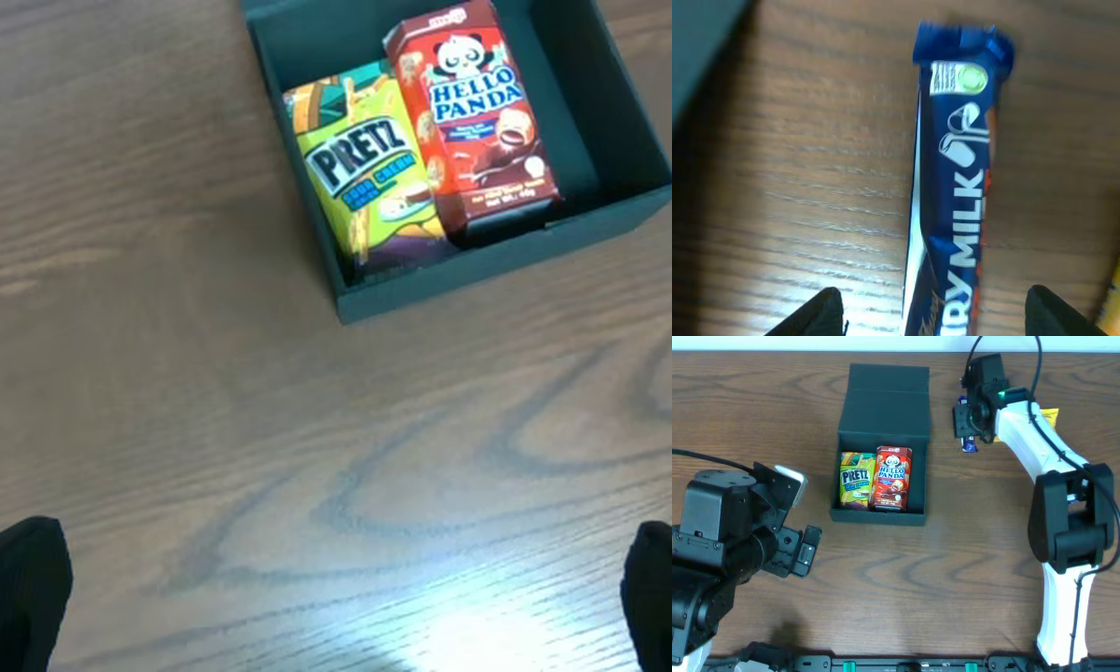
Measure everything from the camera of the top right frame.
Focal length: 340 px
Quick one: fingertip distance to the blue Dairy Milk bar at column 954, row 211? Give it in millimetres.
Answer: That's about 35 mm.
